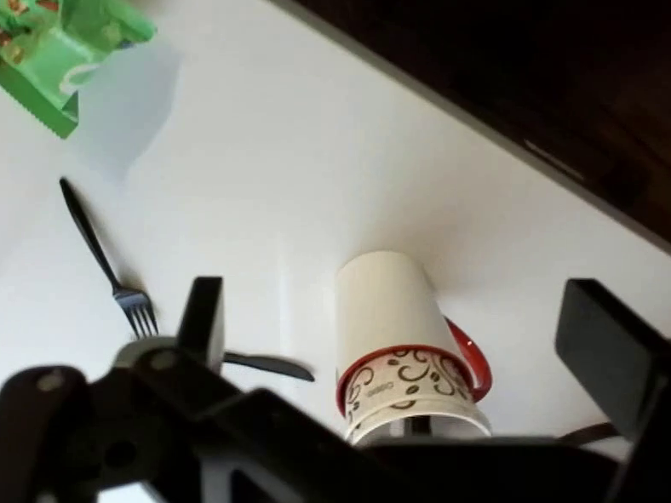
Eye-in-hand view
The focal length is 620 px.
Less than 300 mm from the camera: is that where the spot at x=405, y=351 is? no
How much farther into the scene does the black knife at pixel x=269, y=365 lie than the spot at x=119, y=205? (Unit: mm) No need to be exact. approx. 107 mm
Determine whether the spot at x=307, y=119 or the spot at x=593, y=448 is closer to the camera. the spot at x=307, y=119
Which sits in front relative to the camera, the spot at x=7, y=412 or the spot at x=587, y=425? the spot at x=7, y=412
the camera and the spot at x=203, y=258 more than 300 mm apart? yes
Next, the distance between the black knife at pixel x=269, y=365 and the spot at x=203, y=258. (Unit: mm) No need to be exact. approx. 126 mm
